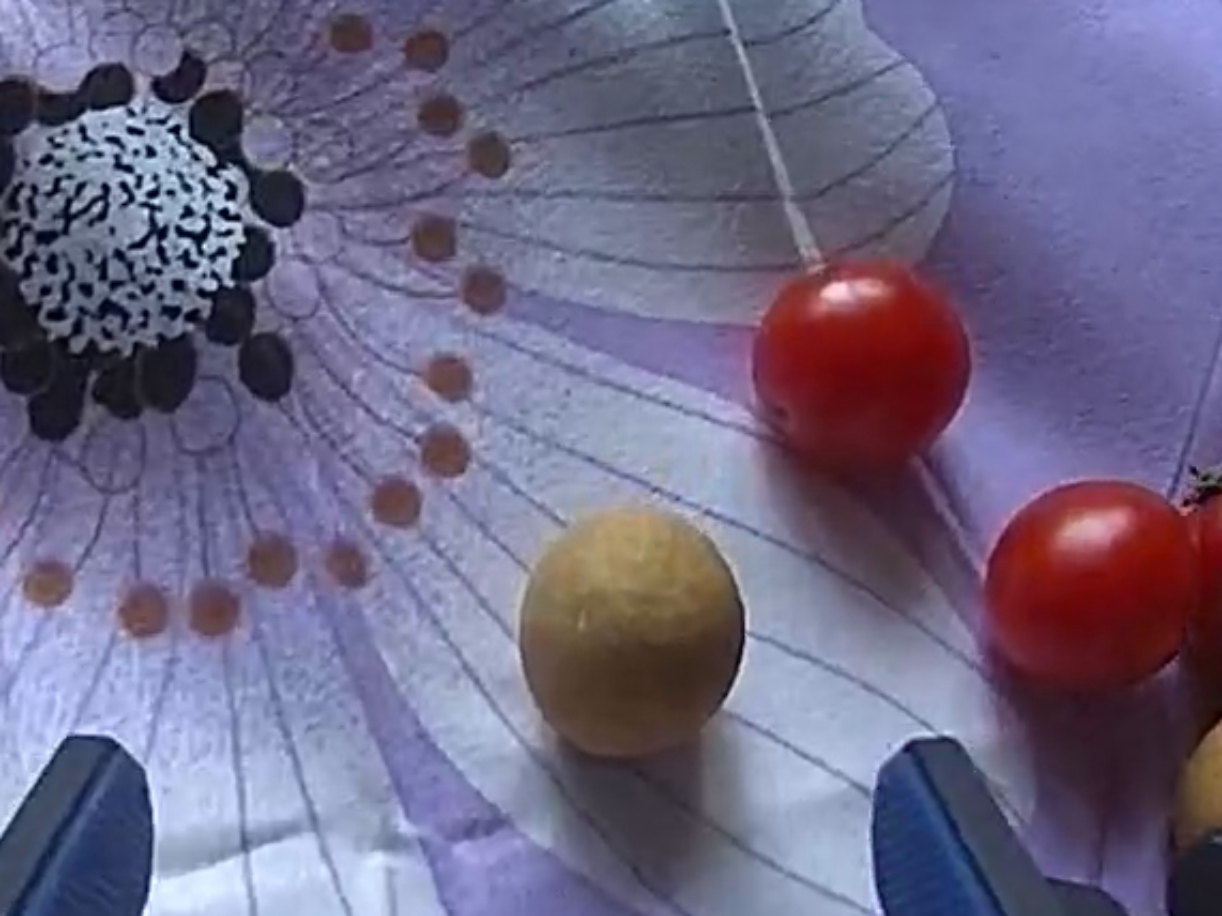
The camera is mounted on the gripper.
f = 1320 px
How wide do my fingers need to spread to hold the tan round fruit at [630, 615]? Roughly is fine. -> 24 mm.
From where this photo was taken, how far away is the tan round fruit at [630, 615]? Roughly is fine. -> 136 mm.
